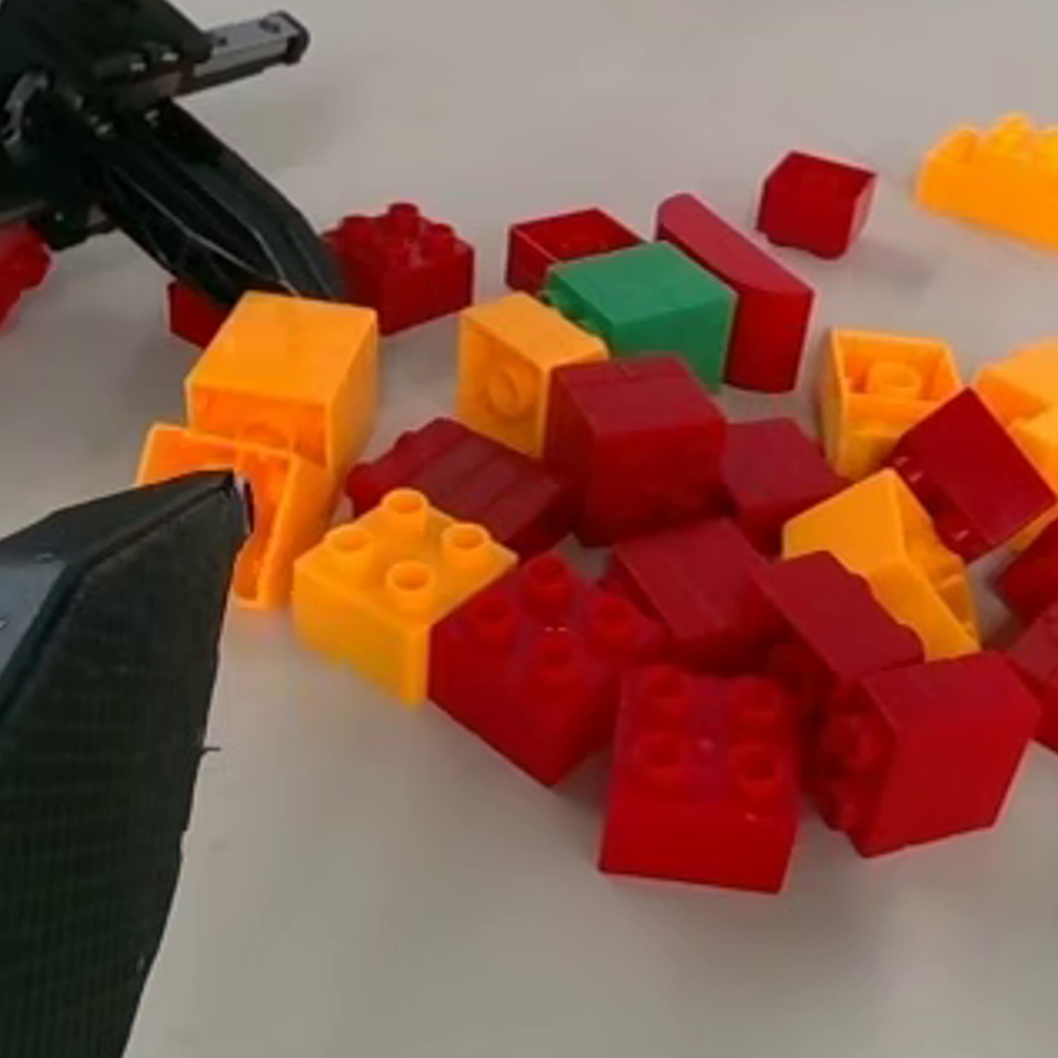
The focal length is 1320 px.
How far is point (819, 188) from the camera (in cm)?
42.0
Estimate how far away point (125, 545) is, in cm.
8.1
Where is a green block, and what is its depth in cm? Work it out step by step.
Location: (642, 298)
Opposite edges: (553, 271), (728, 328)
Size in the image = √((728 − 553)² + (328 − 271)²) = 184 px
True size ≈ 4.6 cm
Depth = focal length × true size / size in the image = 1320 × 4.6 / 184 = 33.0 cm
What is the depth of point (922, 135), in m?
0.522
